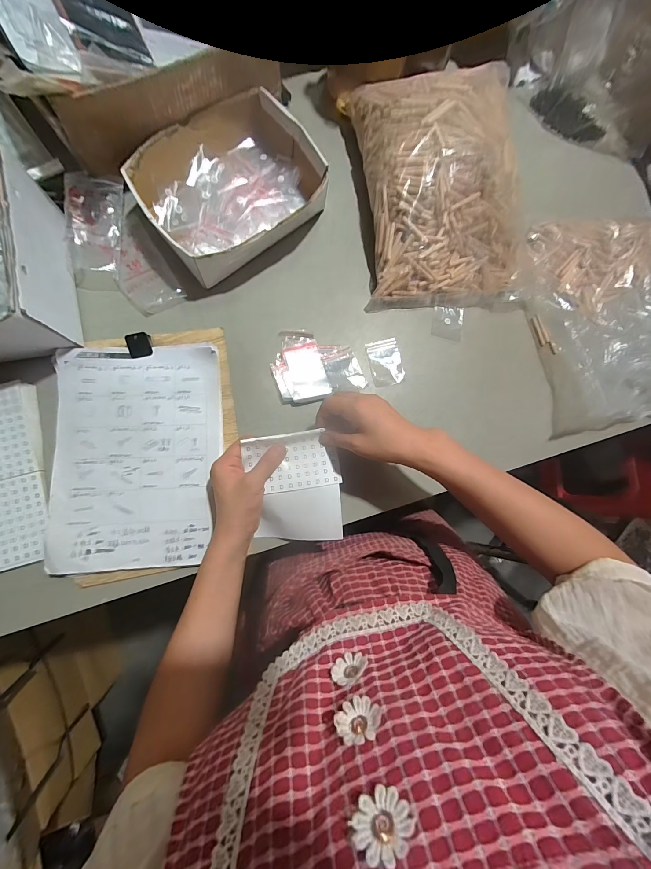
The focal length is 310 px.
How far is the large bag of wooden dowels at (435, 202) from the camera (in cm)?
46.6
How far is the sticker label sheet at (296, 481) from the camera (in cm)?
40.6
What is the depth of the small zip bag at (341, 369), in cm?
47.3
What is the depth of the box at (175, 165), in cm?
45.0
